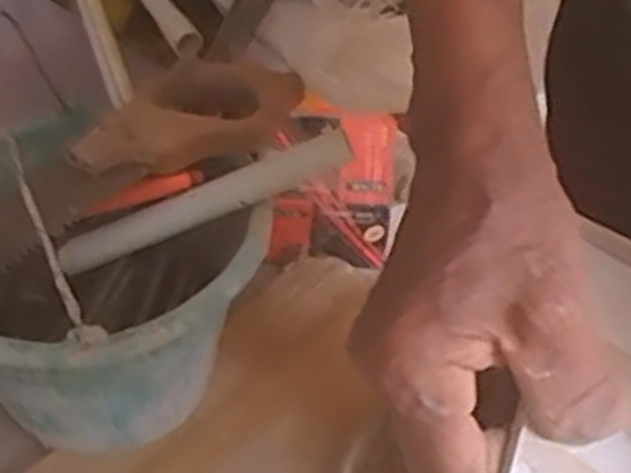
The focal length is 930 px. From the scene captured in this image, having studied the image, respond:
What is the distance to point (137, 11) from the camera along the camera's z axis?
1006 millimetres

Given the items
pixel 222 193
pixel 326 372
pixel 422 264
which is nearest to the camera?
pixel 422 264

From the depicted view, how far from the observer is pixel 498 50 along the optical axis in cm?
32.5

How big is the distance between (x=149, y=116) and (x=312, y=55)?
0.125 m

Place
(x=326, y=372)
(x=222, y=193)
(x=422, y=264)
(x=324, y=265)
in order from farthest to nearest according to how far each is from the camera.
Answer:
(x=324, y=265), (x=326, y=372), (x=222, y=193), (x=422, y=264)

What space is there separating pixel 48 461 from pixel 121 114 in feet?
0.859

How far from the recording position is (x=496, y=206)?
0.309m

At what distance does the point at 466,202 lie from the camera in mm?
314

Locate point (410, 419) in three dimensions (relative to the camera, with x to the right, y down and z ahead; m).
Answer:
(0.030, 0.059, 0.307)

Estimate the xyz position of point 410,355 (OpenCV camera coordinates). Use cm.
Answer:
(3.0, 3.8, 30.3)

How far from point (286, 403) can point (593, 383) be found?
1.406ft

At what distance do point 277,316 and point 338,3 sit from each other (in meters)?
0.266

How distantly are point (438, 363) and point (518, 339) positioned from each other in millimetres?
27

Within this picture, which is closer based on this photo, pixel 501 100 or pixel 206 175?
pixel 501 100

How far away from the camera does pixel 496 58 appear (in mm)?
325

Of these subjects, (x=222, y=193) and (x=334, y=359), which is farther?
(x=334, y=359)

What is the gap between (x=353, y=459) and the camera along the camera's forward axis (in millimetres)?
664

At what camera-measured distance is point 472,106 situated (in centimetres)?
32.1

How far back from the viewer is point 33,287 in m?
0.622

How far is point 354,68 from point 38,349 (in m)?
0.291

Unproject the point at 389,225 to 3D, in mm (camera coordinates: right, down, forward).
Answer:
(63, -10, 821)

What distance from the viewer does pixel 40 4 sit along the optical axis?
3.309 feet
